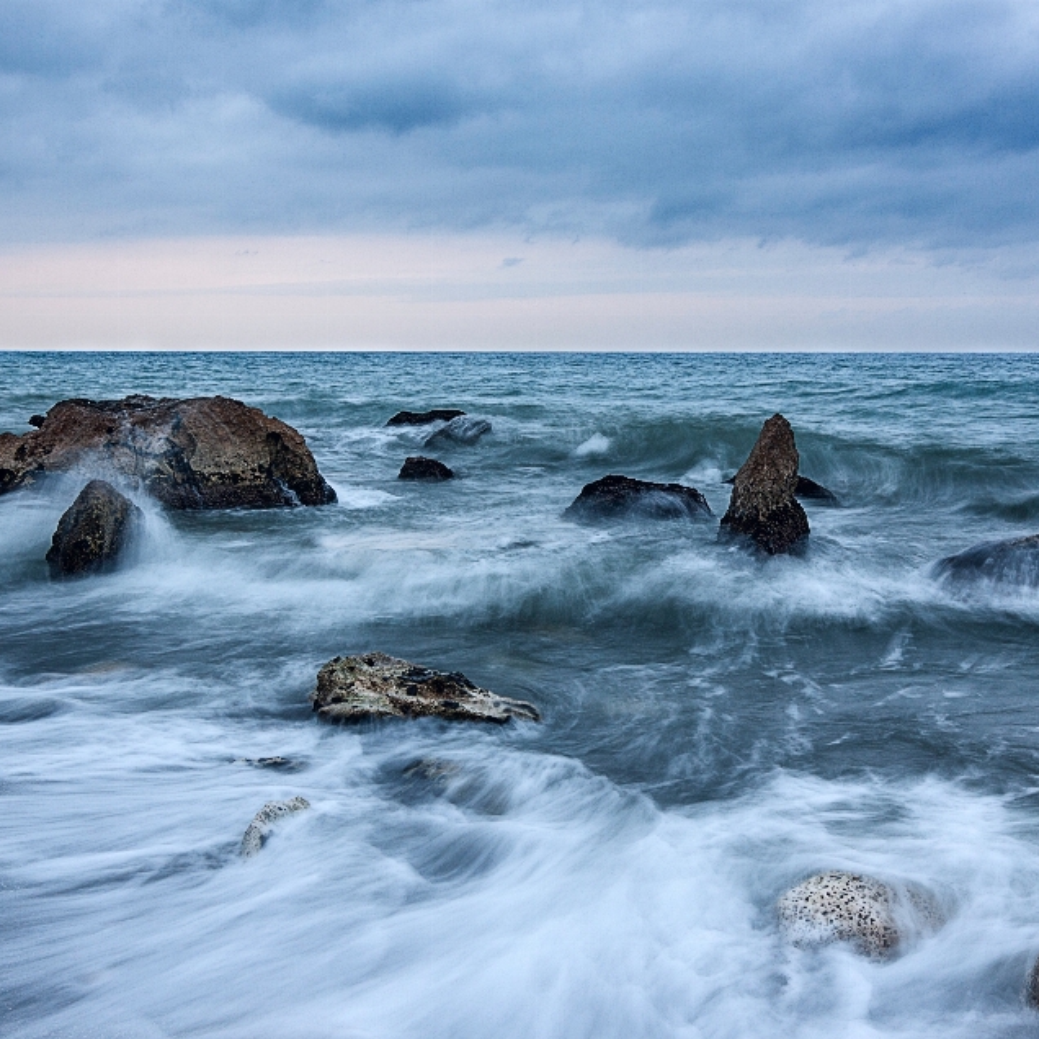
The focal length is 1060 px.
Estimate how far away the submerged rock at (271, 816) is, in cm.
399.6
